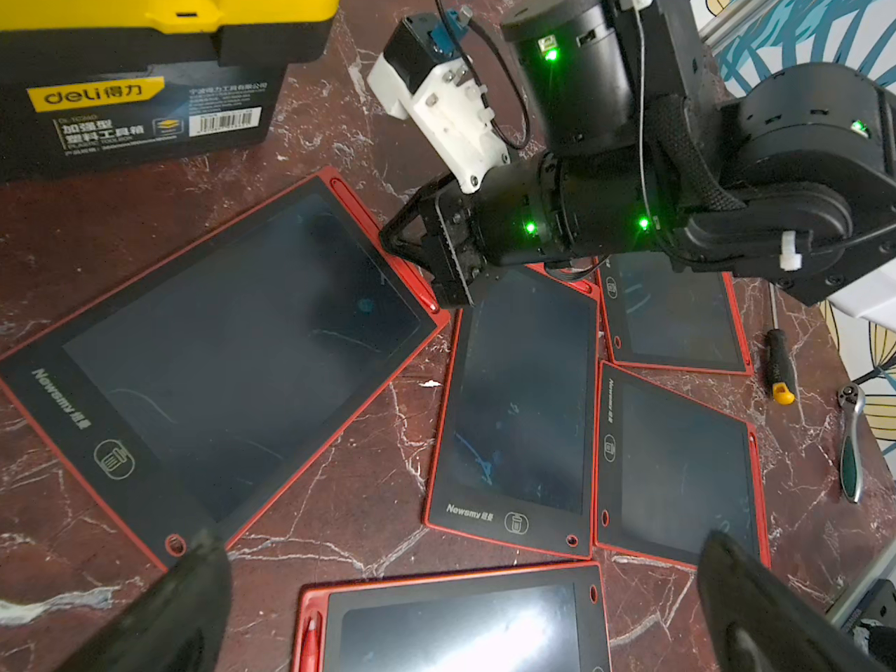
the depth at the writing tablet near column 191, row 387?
~268 mm
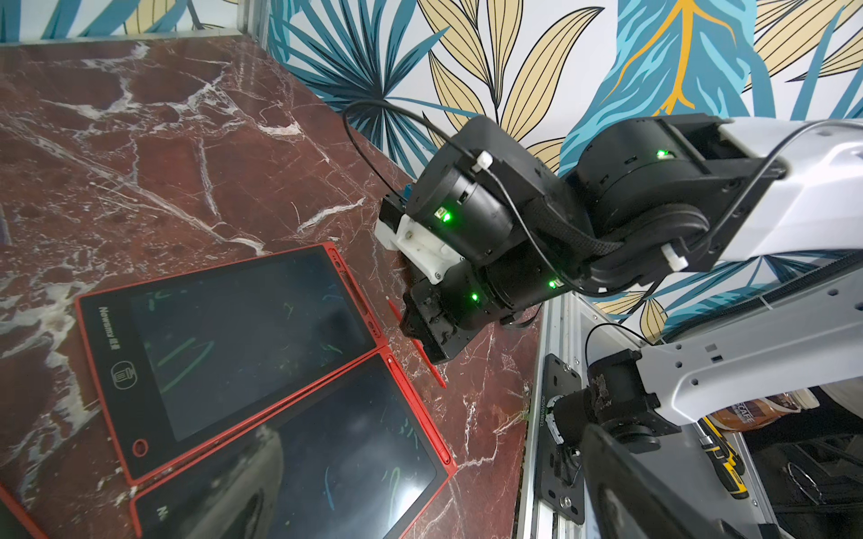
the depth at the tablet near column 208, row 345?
~263 mm
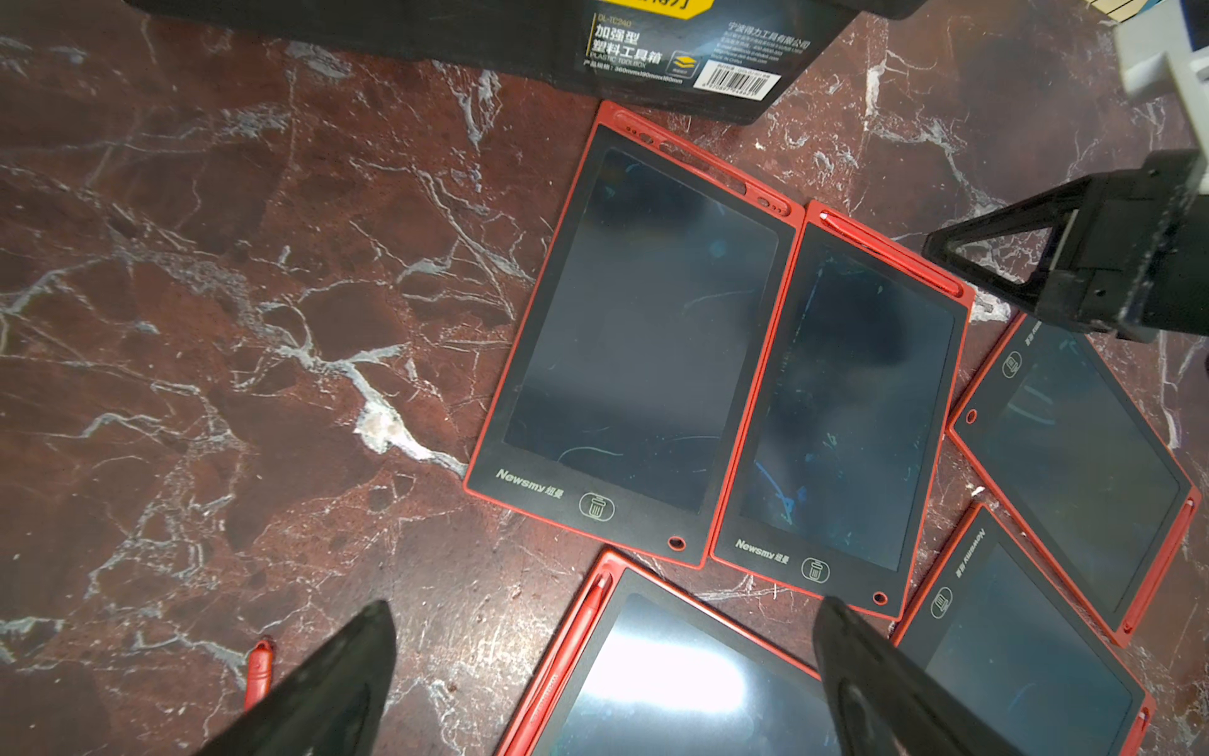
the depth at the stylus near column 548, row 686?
~224 mm
